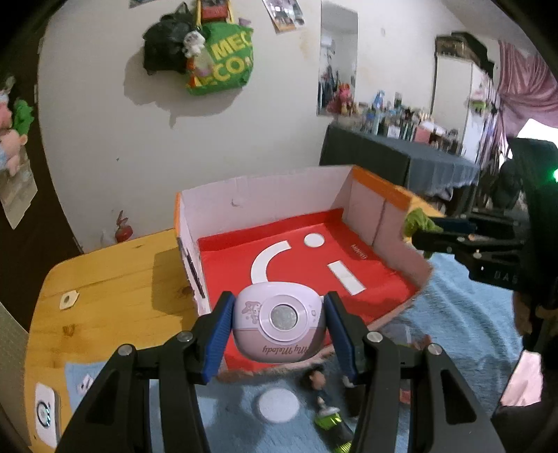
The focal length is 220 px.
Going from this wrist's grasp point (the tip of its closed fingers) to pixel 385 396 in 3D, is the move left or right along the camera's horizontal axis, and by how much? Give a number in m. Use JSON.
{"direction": "right", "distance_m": 0.030}

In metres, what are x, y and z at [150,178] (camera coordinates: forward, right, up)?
(1.030, -0.742, 0.365)

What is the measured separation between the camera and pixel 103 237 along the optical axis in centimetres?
108.3

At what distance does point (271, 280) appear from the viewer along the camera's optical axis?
28.0cm

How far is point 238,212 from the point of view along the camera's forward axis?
12.06 inches

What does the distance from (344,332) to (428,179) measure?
115.3 cm

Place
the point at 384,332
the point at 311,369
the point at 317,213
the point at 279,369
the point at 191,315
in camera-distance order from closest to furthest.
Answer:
the point at 279,369, the point at 311,369, the point at 384,332, the point at 191,315, the point at 317,213

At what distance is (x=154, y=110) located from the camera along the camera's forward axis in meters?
0.814

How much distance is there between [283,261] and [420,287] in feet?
0.661

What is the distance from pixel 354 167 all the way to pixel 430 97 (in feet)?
6.741

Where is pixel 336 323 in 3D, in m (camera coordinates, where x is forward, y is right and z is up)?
(0.087, 0.025, -0.036)

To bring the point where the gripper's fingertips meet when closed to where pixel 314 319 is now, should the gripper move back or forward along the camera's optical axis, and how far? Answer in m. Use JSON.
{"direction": "back", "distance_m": 0.029}

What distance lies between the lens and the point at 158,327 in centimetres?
22.0

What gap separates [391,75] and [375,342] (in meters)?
1.841

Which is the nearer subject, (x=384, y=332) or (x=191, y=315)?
(x=384, y=332)

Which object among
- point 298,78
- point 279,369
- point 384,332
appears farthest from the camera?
point 298,78

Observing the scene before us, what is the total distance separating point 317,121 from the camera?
120.6 cm

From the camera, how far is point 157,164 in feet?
3.293

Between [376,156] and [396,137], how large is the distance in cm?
44.2

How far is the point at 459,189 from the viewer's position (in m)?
1.278

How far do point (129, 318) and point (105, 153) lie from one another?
1132 mm

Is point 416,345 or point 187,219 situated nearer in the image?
point 416,345

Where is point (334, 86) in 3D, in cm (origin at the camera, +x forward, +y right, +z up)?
(107.3, 35.2, 99.6)

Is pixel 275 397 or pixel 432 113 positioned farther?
pixel 432 113

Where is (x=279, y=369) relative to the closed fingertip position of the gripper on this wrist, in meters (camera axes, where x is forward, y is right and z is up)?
(0.021, 0.000, -0.069)

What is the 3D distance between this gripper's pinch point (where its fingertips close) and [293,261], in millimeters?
180

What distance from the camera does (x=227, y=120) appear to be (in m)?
1.012
